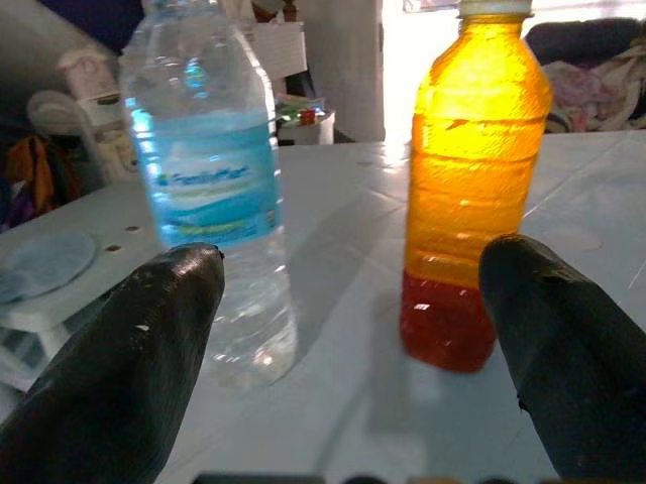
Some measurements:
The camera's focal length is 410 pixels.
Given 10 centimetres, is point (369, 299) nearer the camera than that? no
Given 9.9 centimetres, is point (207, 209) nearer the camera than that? no
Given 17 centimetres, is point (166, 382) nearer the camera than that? yes
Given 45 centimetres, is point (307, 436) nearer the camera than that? yes
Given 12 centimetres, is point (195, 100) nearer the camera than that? no
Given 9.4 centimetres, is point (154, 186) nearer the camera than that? no
